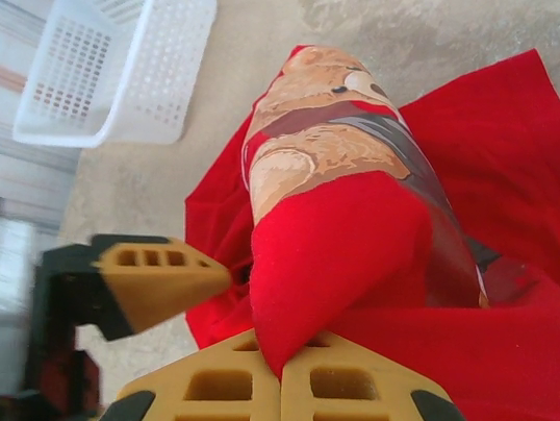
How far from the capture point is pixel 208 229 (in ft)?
1.163

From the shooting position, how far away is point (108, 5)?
0.628 m

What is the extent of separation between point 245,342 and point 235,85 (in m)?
0.406

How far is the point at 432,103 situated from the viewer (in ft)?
0.902

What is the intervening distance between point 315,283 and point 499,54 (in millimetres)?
260

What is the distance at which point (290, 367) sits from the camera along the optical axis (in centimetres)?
7.1

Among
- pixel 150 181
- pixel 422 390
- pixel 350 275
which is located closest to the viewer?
pixel 422 390

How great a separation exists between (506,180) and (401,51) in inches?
5.59

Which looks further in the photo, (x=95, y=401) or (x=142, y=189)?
(x=142, y=189)

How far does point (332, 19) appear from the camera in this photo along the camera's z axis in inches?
14.76

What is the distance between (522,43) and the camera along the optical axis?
26.0cm

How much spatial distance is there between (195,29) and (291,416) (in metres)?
0.493

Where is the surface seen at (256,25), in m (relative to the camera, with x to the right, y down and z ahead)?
(-0.026, -0.207, 0.451)

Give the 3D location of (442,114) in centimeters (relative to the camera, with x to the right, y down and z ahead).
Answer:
(10.8, -6.4, 26.9)

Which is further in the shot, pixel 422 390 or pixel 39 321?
pixel 39 321

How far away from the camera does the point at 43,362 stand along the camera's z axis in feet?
0.496

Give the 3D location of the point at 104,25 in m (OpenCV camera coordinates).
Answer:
(-0.293, -0.309, 0.670)

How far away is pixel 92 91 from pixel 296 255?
2.308ft

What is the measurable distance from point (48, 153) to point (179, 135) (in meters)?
0.371

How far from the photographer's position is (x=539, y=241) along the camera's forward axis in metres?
0.218

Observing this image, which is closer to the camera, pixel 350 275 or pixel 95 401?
pixel 350 275

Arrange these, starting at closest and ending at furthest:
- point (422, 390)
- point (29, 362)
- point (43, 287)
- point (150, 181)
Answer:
point (422, 390)
point (29, 362)
point (43, 287)
point (150, 181)

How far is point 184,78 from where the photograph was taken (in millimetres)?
478
